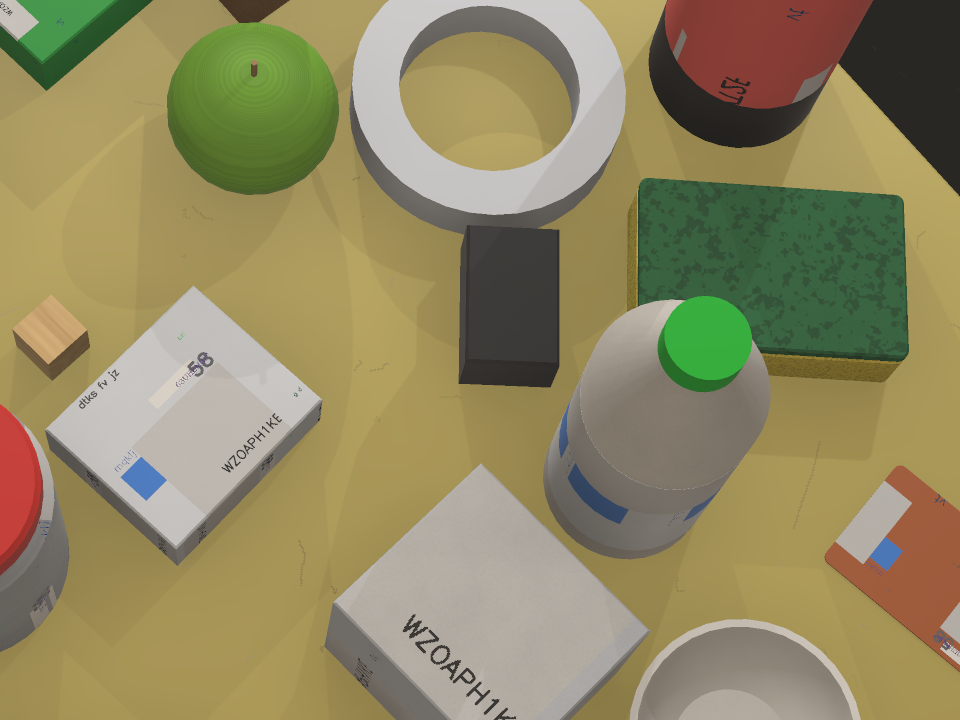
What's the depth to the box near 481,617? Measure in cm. 82.9 cm.
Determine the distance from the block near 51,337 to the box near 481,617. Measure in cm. 21.3 cm.
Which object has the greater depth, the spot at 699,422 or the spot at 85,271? The spot at 85,271.
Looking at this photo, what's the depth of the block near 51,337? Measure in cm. 90.7 cm.
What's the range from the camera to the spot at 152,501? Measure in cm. 88.2 cm.
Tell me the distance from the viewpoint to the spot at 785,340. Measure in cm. 92.5 cm.
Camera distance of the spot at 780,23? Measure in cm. 88.0 cm.
